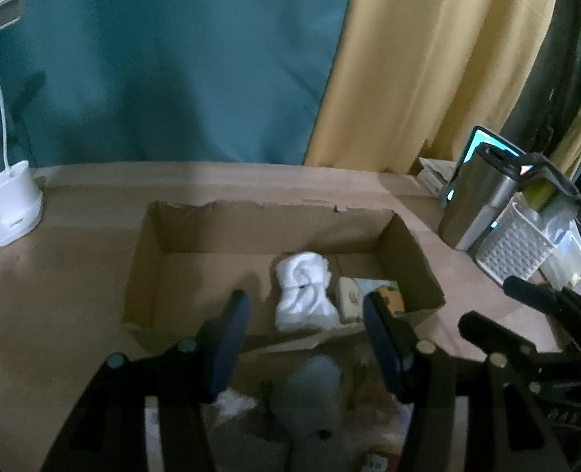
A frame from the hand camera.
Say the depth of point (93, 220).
Maybe 26.5 centimetres.
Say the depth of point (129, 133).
Maybe 32.8 centimetres.
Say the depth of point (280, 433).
Maybe 13.3 centimetres.
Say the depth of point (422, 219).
Maybe 39.1 centimetres.
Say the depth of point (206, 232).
Maybe 24.2 centimetres.
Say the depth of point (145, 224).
Maybe 19.8 centimetres.
